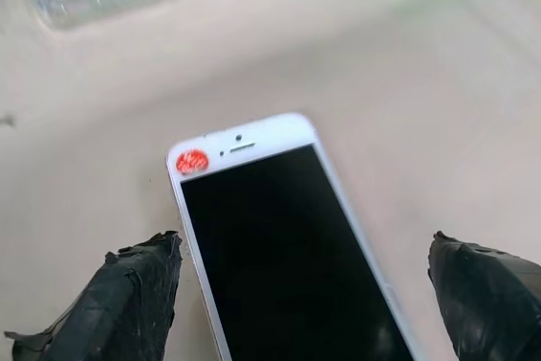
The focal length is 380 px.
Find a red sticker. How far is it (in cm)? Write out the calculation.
Position in the image: (193, 160)
Edges: (175, 165), (206, 158)
Apparent size = √((206 - 175)² + (165 - 158)²) = 32 px
True size ≈ 1.2 cm
Depth = focal length · true size / apparent size = 380 · 1.2 / 32 = 14.2 cm
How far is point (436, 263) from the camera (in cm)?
9.6
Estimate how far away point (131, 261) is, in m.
0.077
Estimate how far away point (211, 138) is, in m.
0.150
